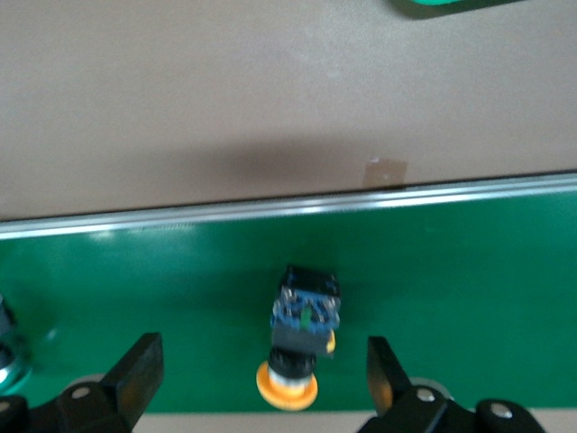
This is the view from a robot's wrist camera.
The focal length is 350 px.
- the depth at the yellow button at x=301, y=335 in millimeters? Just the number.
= 186
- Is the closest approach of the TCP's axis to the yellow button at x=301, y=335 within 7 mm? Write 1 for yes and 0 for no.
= 0
